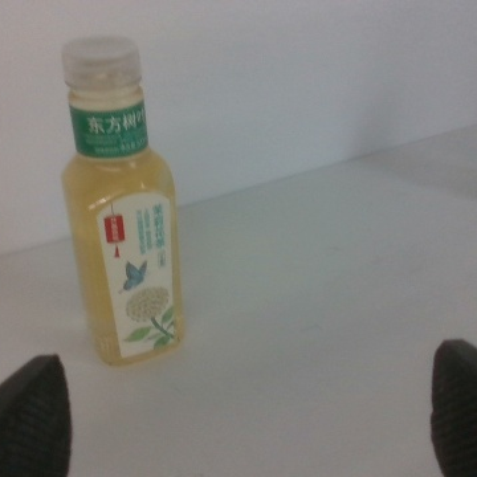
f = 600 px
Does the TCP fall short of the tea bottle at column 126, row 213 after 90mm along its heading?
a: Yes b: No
a
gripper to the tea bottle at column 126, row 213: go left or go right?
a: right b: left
b
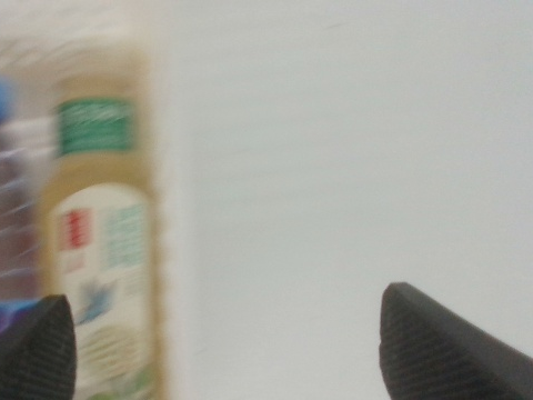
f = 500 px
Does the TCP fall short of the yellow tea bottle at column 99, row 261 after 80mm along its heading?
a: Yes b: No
a
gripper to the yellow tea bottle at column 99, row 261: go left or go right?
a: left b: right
a
